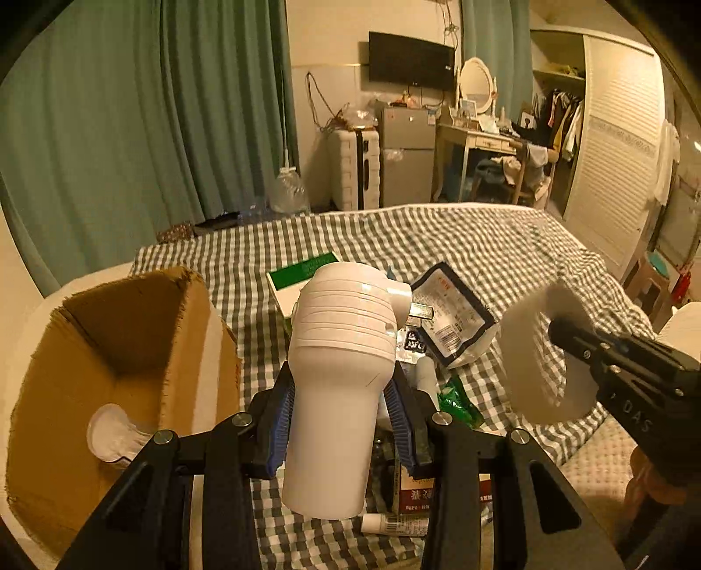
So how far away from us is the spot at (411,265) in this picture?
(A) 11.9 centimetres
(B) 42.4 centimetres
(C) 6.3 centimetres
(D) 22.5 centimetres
(B)
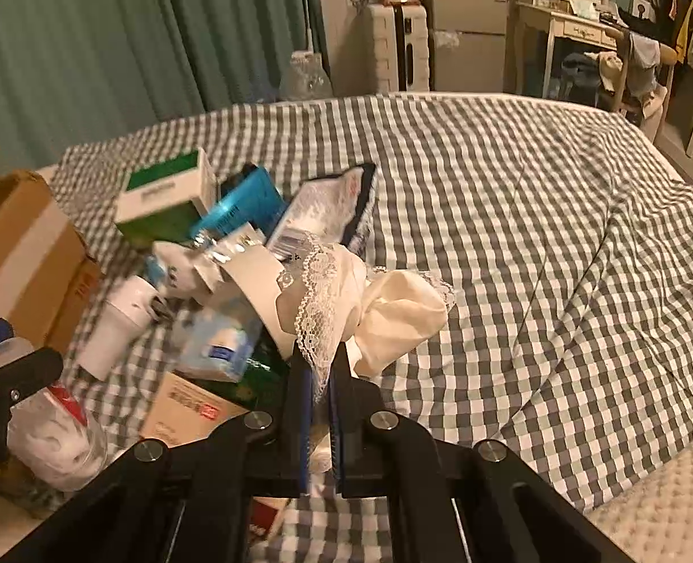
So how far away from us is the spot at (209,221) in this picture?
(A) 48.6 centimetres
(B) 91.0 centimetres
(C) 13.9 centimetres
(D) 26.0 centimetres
(D)
